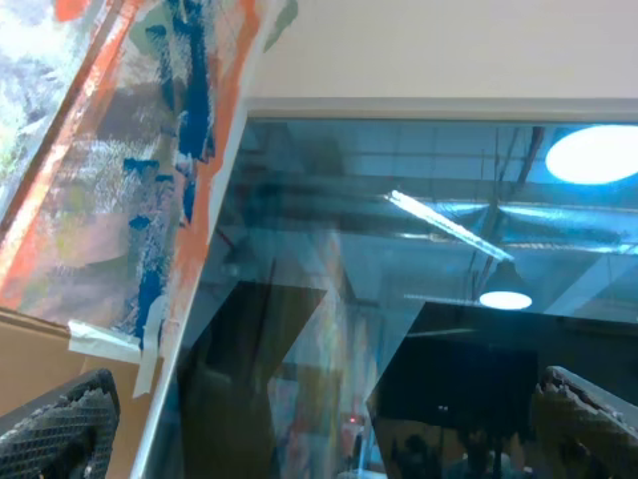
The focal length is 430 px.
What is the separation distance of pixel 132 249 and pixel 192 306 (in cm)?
24.9

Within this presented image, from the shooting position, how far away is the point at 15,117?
553 mm

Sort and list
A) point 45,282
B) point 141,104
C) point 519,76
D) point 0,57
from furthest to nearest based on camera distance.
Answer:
1. point 519,76
2. point 141,104
3. point 45,282
4. point 0,57

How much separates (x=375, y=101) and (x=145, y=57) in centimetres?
56.4

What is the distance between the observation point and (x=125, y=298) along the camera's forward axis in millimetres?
778

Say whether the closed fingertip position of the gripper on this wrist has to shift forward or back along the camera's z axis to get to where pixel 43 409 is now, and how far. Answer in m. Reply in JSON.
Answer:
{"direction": "back", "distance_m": 0.019}

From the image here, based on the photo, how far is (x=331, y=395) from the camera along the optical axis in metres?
0.861

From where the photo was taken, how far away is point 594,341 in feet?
2.702

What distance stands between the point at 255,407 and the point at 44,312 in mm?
440

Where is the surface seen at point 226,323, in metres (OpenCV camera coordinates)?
(-0.208, 0.191, 0.977)

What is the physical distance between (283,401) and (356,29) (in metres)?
0.951

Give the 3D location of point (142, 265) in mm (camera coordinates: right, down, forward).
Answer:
(-333, 49, 818)

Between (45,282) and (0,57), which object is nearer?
(0,57)

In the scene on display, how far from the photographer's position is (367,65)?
1.131m

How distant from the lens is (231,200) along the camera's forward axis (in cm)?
119.8

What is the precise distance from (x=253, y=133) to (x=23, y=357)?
2.850 feet

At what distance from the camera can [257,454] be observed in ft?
2.716

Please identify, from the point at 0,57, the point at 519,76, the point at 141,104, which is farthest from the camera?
the point at 519,76

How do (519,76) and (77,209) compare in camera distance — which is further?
(519,76)

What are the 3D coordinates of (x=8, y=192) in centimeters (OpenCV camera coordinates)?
(-39.8, -6.1, 55.1)

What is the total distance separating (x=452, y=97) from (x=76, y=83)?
0.815 m

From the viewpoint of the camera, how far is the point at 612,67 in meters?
0.983

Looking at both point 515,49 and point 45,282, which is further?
point 515,49

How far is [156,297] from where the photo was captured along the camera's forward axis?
0.863 meters

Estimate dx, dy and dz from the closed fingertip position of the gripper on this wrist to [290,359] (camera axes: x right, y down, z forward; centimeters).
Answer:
(-6.0, 22.0, 81.7)

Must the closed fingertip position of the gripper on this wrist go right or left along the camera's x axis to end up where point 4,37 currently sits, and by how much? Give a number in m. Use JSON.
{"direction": "left", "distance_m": 0.389}

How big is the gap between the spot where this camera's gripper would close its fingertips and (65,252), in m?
0.667
